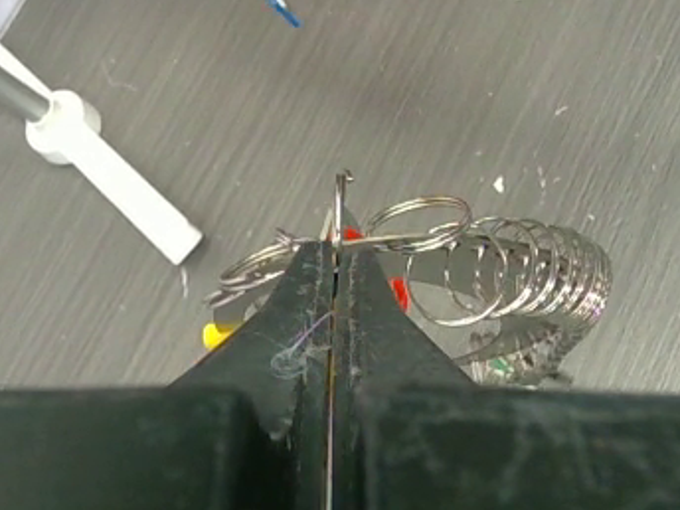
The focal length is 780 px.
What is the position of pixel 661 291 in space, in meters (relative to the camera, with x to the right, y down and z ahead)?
(0.190, 0.021, 0.460)

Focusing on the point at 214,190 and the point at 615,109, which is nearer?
the point at 615,109

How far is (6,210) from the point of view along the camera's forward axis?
667 millimetres

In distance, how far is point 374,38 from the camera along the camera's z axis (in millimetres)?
575

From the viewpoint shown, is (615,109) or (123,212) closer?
(615,109)

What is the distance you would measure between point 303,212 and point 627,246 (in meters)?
0.221

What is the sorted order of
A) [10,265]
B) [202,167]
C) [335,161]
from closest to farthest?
[335,161] → [202,167] → [10,265]

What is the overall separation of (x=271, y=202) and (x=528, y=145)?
0.621ft

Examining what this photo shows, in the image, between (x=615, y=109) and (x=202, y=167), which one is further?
(x=202, y=167)

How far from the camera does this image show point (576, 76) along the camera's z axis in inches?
20.09

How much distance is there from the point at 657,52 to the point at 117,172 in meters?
0.404

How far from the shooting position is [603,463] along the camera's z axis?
3.4 cm

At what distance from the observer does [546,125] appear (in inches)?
20.07

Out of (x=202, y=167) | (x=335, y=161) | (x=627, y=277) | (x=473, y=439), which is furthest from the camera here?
(x=202, y=167)

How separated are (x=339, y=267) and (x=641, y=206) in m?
0.393

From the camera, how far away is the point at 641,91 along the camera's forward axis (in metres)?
0.492

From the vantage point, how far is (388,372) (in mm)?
88

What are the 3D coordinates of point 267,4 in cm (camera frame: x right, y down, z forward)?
(-5.9, -20.6, 62.1)

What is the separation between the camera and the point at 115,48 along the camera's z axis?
671 mm

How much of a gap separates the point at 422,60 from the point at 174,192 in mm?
217

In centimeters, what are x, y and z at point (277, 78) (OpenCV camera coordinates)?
(-4.9, -13.9, 59.9)

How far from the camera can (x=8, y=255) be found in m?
0.652

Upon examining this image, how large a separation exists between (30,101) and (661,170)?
46.5cm
